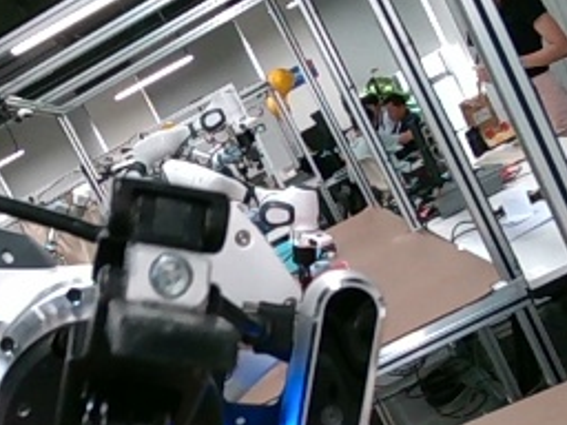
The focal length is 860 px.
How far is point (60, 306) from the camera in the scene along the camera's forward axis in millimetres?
266

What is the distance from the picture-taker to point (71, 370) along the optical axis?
202 mm

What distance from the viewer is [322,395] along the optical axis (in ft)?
0.884

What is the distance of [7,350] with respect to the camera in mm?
266

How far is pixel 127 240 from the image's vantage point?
0.204 m

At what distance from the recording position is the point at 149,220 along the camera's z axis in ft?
0.662

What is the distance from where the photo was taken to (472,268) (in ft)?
7.706

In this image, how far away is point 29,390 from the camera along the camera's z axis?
0.862 ft
